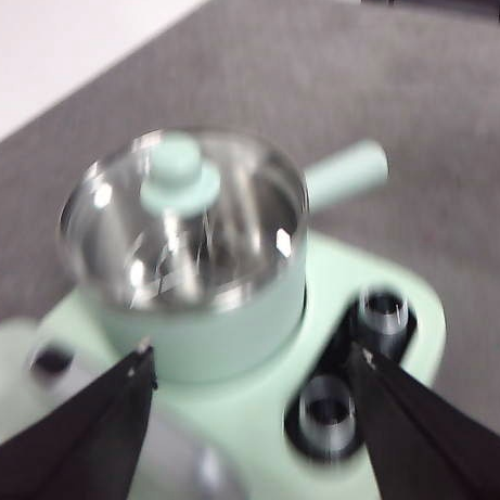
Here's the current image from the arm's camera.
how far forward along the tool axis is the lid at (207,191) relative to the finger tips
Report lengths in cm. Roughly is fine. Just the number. 18
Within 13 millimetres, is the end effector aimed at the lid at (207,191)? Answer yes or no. No
